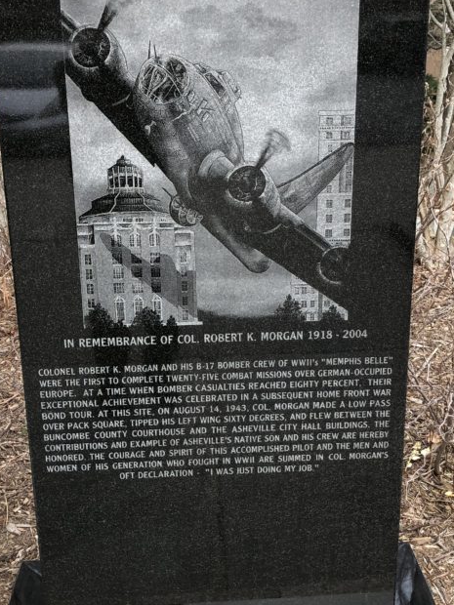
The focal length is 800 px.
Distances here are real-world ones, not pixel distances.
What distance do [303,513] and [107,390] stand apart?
0.83m

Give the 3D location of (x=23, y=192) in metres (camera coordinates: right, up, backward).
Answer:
(-0.61, 0.33, -2.38)

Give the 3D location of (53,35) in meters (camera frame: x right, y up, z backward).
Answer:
(-0.50, 0.76, -2.27)

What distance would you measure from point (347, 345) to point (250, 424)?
1.38 feet

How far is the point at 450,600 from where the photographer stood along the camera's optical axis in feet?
11.1

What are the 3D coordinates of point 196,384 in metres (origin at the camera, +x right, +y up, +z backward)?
(-0.10, -0.27, -2.63)

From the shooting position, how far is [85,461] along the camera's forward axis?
2.69m

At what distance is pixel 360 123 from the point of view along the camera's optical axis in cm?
240

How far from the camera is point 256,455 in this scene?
2.74 m

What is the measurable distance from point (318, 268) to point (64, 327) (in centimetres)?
83

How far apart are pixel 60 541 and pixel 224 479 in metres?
0.61

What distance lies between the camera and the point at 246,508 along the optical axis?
280 cm

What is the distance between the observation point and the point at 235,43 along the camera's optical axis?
7.57 feet

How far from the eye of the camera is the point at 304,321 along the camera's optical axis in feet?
8.50

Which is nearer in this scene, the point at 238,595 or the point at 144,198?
the point at 144,198

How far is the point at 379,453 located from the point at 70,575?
1.16 meters

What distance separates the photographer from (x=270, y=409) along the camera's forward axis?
2.68m

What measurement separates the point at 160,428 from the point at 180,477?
199mm

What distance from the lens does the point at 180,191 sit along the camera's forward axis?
2.44 m

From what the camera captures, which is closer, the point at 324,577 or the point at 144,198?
the point at 144,198
